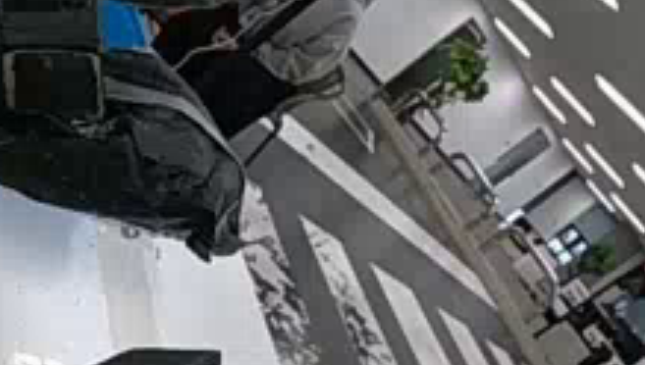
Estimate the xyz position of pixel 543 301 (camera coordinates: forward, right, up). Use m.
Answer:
(7.200, 2.586, -1.409)

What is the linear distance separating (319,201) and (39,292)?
3612 millimetres

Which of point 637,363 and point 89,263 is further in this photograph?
point 637,363

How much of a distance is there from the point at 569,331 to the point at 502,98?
315.1 centimetres

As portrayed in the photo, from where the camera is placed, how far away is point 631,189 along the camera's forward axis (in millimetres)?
7403

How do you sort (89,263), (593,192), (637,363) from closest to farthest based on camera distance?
(89,263), (637,363), (593,192)

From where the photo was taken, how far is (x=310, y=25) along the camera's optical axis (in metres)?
2.31

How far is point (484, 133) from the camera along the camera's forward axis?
8.14 meters

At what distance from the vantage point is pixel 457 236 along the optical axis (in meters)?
7.00

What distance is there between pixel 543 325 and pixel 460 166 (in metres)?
2.11

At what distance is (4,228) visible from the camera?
19.18 inches

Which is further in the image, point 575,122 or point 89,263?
point 575,122

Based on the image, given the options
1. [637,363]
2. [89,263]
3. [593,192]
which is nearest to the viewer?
[89,263]

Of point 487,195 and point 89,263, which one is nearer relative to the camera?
point 89,263

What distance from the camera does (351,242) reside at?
406.1 centimetres

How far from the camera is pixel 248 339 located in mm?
649

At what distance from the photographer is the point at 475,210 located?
7.45 meters

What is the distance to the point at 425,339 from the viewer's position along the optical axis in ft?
12.83

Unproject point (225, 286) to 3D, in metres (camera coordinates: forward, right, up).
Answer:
(0.684, -0.094, -0.106)

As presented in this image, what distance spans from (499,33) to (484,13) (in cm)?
32.7

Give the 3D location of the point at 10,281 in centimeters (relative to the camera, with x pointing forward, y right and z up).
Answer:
(46.1, -19.8, -6.4)

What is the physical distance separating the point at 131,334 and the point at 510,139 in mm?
8206

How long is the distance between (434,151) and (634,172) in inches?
96.49
